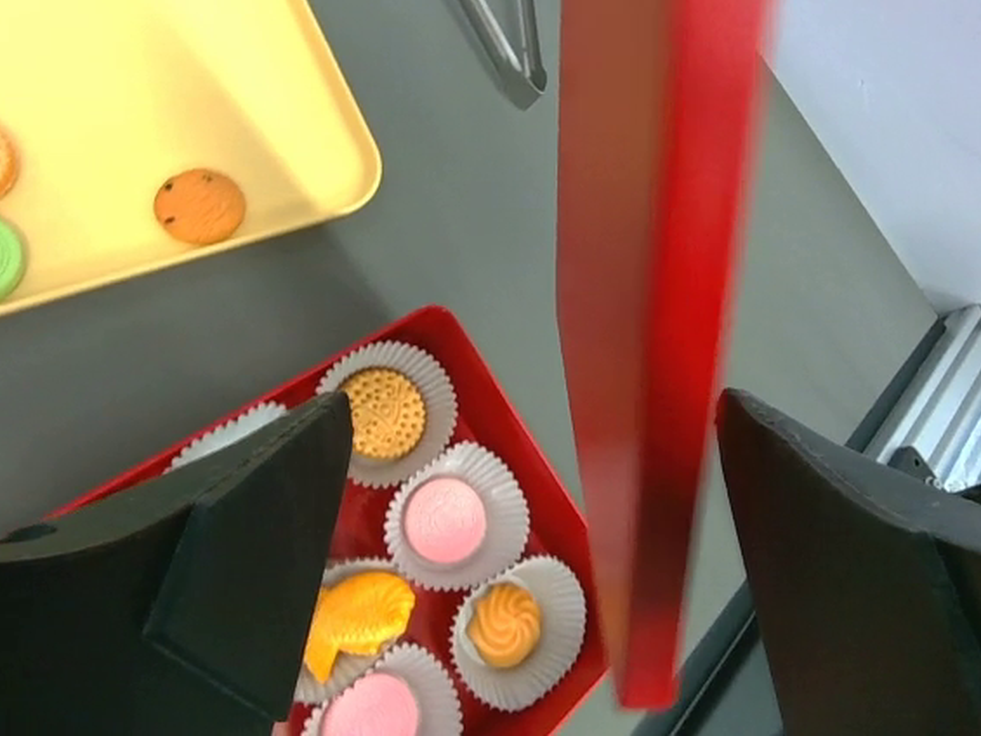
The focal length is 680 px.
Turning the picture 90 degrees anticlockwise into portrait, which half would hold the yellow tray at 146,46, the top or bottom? bottom
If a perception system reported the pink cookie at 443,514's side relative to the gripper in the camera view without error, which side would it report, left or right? left
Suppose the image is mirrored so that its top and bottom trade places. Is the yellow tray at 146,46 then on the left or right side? left
